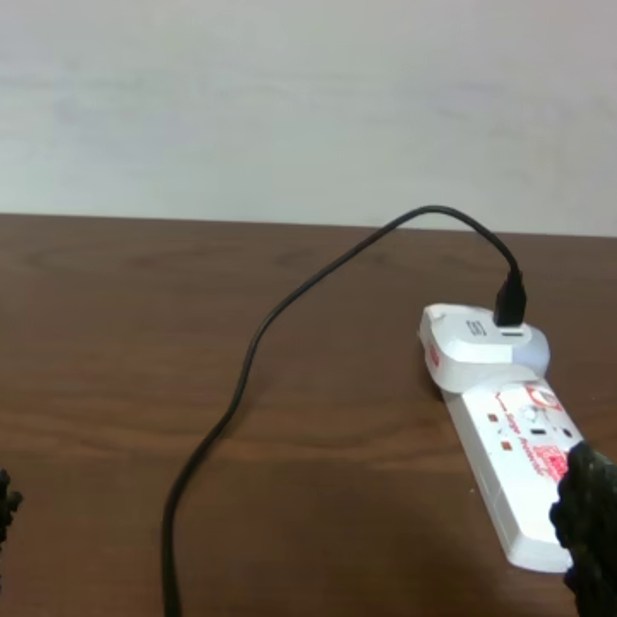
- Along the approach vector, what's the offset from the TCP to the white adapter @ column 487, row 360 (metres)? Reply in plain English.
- The approach-axis offset between the TCP and the white adapter @ column 487, row 360 is 0.215 m.
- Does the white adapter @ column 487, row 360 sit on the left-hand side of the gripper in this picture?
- no
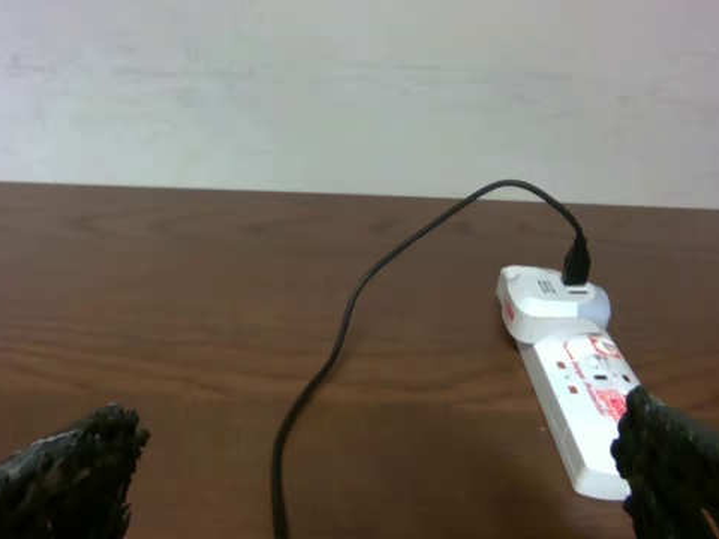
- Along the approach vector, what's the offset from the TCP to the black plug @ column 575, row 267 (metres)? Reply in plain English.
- The approach-axis offset between the TCP and the black plug @ column 575, row 267 is 0.235 m.
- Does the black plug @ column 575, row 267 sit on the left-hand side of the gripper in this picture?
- no
